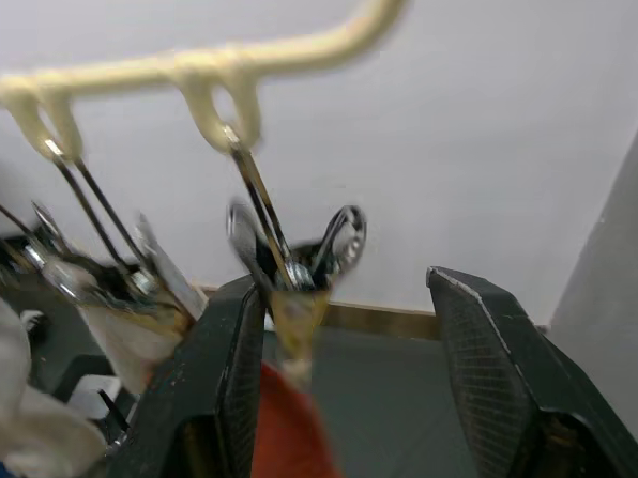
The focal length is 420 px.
the surface at <512, 471> to the surface at <225, 403> dist	5 centimeters
the surface at <74, 94> to the surface at <472, 429> dist	16 centimeters
the surface at <230, 383> to the surface at <130, 70> dist	12 centimeters
the surface at <533, 357> compared to the surface at <130, 70>, nearer	The surface at <533, 357>
greater camera distance (the surface at <225, 403>, the surface at <74, 94>)	The surface at <74, 94>
camera depth of the surface at <472, 429>	8 centimeters
